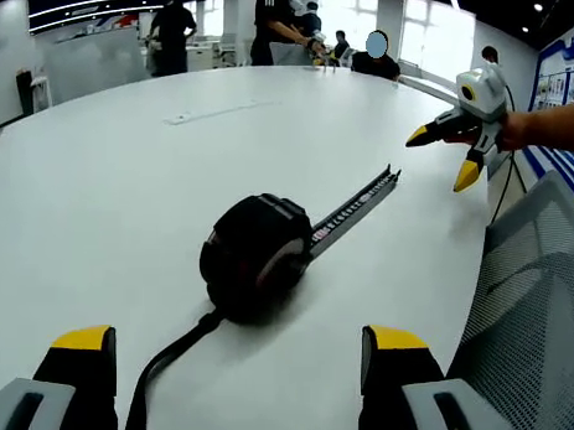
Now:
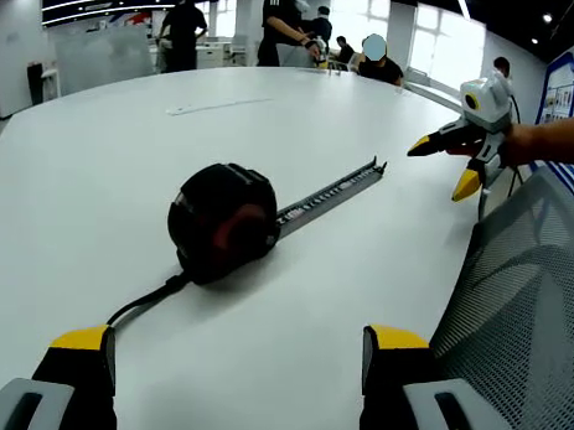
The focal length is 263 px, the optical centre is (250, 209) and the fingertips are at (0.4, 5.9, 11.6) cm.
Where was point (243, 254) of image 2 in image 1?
[279, 287]
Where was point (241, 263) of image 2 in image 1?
[275, 295]
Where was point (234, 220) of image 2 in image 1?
[274, 259]
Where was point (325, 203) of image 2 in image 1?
[348, 220]
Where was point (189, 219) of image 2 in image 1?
[224, 261]
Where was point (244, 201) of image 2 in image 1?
[286, 239]
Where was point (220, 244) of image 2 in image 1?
[260, 284]
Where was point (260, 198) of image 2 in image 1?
[300, 232]
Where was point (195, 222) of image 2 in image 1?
[232, 264]
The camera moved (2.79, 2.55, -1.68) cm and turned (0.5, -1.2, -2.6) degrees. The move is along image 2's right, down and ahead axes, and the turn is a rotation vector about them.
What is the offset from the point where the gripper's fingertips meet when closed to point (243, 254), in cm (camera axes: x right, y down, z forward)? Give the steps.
Match in image 1: (279, 287)
Lens distortion: small
Without the rotation = (279, 287) rotated by (-0.5, 1.2, 2.6) degrees = (281, 291)
Parallax in x = 281 − 243 = 38 px
Pixels from centre = 281 − 250 = 31 px
Depth = (focal length × move right − pixels from centre × move ahead) ÷ parallax = (263 × 2.79 − 31 × (-1.68)) ÷ 38 = (733.77 − (-52.08)) ÷ 38 = 785.85 ÷ 38 = 20.7 cm
Right of the camera = (x − centre x) × depth ÷ focal length = (243 − 250) × 20.7 ÷ 263 = -0.6 cm
Down from the camera = (y − centre y) × depth ÷ focal length = (254 − 209) × 20.7 ÷ 263 = 3.5 cm
Offset = (right, down, depth) − fingertips = (-0.6, 3.5, 20.7) − (0.4, 5.9, 11.6) = (-1.0, -2.4, 9.1) cm
Would the fingertips close on that exact spot? no
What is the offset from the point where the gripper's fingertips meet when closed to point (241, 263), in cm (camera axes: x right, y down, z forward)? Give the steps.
Match in image 1: (275, 295)
Lens distortion: small
Without the rotation = (275, 295) rotated by (-0.5, 1.2, 2.6) degrees = (277, 299)
Parallax in x = 277 − 241 = 36 px
Pixels from centre = 277 − 250 = 27 px
Depth = (focal length × move right − pixels from centre × move ahead) ÷ parallax = (263 × 2.79 − 27 × (-1.68)) ÷ 36 = (733.77 − (-45.36)) ÷ 36 = 779.13 ÷ 36 = 21.6 cm
Right of the camera = (x − centre x) × depth ÷ focal length = (241 − 250) × 21.6 ÷ 263 = -0.7 cm
Down from the camera = (y − centre y) × depth ÷ focal length = (263 − 209) × 21.6 ÷ 263 = 4.4 cm
Offset = (right, down, depth) − fingertips = (-0.7, 4.4, 21.6) − (0.4, 5.9, 11.6) = (-1.1, -1.5, 10.0) cm
Would the fingertips close on that exact spot? no
